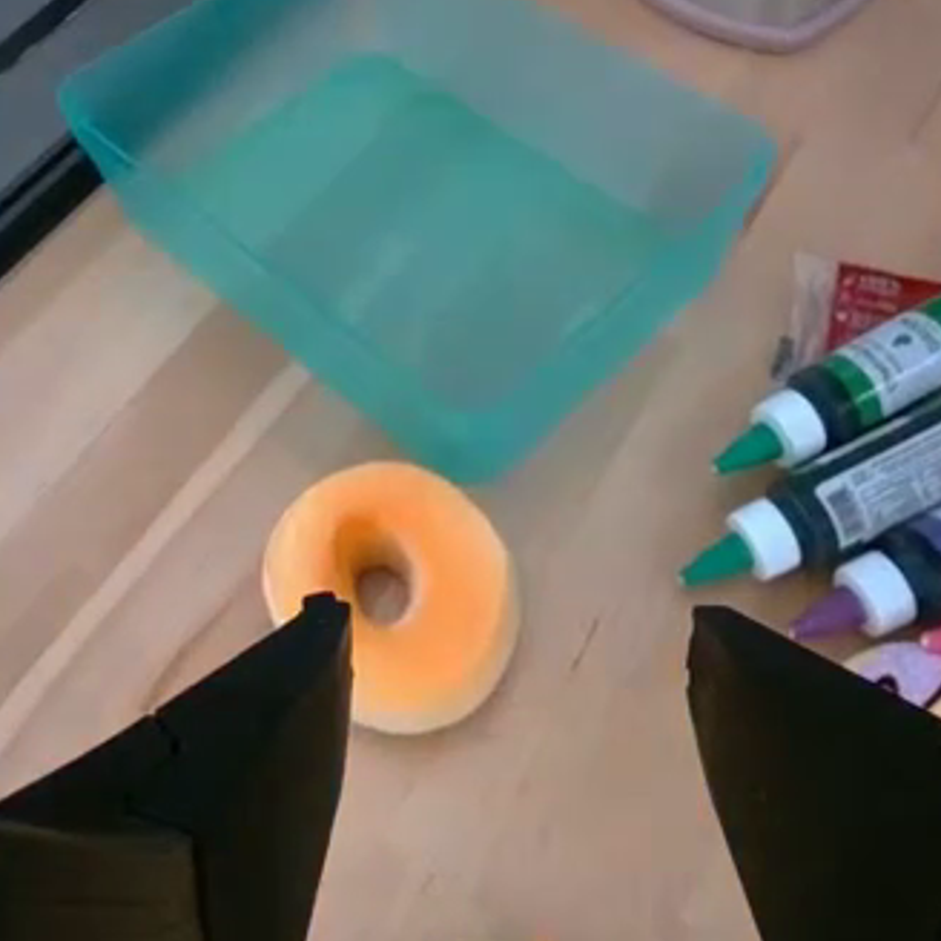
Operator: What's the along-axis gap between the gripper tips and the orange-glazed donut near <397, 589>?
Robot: 0.20 metres more.
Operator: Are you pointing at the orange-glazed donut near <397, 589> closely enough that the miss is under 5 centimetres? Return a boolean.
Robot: False
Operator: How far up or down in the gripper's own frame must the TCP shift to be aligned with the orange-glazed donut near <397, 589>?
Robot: Move the gripper 0.10 metres down.
